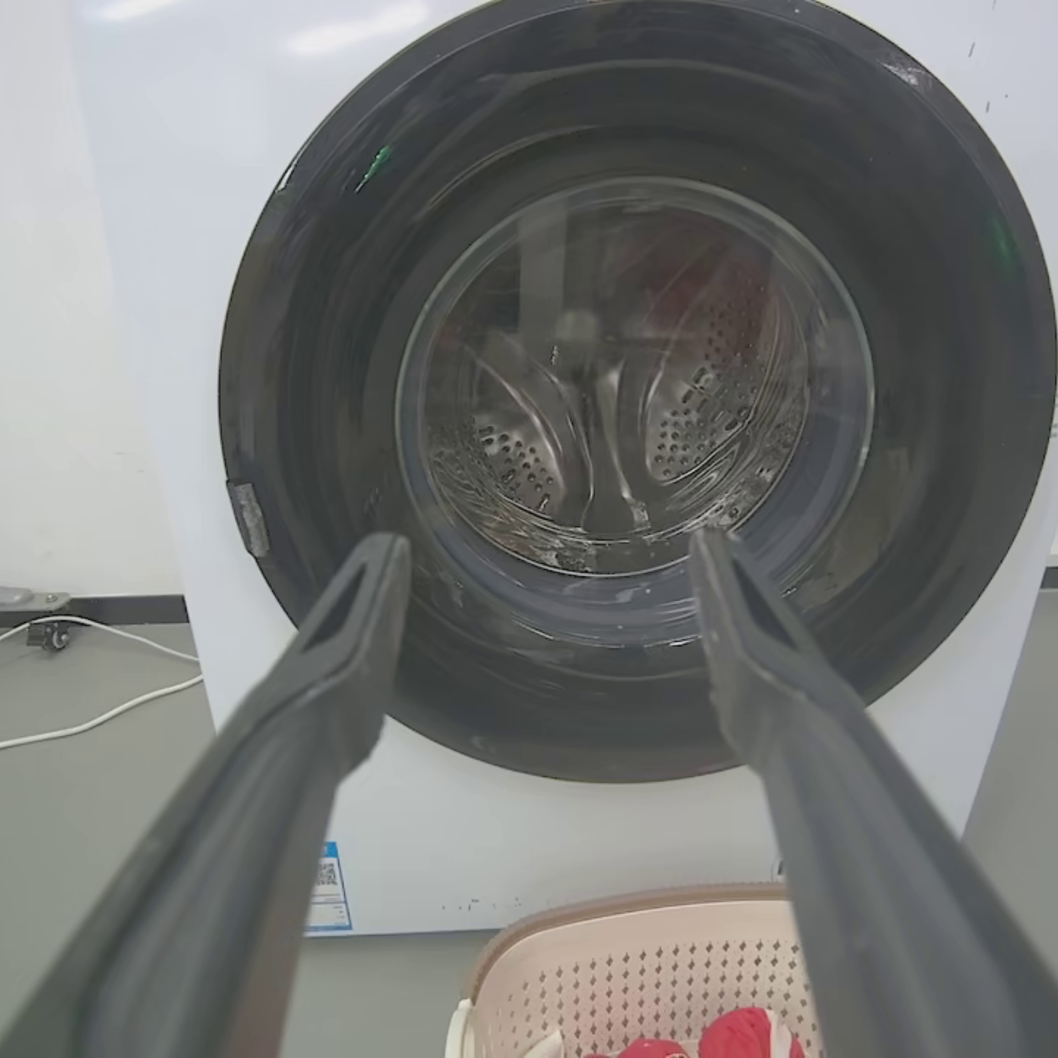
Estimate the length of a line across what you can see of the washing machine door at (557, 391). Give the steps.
Actual size ≈ 47.8 cm
Edge pixels: (219, 391), (1052, 391)
Apparent size = 1052 − 219 = 833 px
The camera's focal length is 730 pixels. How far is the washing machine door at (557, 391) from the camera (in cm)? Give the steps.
Distance from the camera = focal length × actual size ÷ apparent size = 730 × 47.8 ÷ 833 = 41.9 cm
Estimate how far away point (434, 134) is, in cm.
36.2
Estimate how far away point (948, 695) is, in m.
0.551
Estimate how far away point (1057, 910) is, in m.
0.669
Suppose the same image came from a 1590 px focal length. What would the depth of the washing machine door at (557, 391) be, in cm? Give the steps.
Distance from the camera = focal length × actual size ÷ apparent size = 1590 × 47.8 ÷ 833 = 91.2 cm
